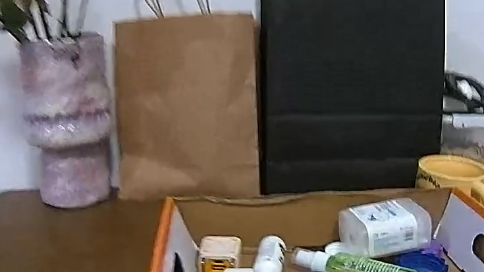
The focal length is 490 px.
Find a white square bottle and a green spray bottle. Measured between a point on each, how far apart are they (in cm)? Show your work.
White square bottle: pixel (384, 228), depth ≈ 48.0 cm
Green spray bottle: pixel (365, 266), depth ≈ 45.5 cm
Gap in the image plane ≈ 4.2 cm
Depth gap = 48.0 - 45.5 = 2.5 cm
Straight-line distance = sqrt(gap in the image plane^2 + depth gap^2) = sqrt(4.2^2 + 2.5^2) = 4.9 cm
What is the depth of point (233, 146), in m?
0.69
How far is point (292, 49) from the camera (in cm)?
63.4
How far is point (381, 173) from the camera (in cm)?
68.4
